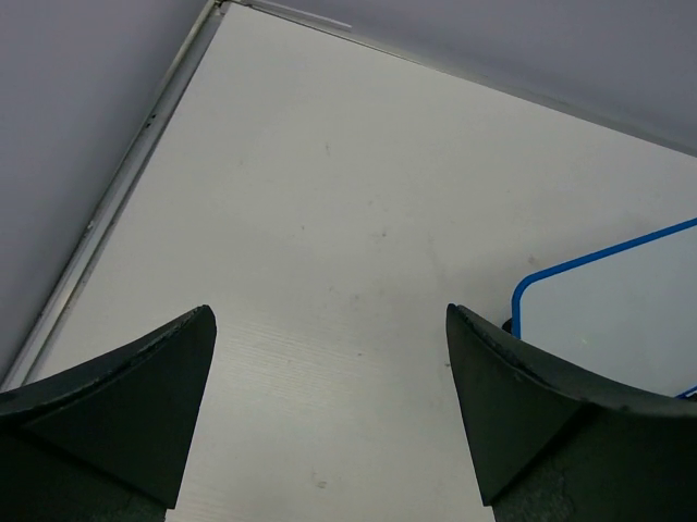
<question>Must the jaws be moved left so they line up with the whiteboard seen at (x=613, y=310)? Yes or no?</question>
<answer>no</answer>
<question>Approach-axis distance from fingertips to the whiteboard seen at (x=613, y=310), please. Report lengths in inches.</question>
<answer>approx. 6 inches</answer>
